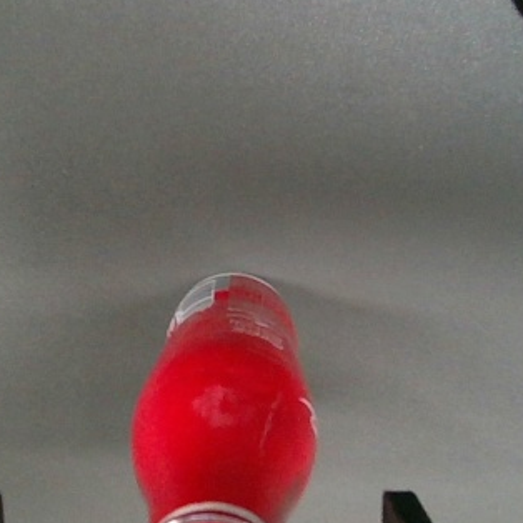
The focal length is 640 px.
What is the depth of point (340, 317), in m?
0.277
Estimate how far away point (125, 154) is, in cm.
26.5
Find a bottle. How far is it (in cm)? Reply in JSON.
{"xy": [224, 420], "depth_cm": 14.8}
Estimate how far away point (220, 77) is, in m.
0.258
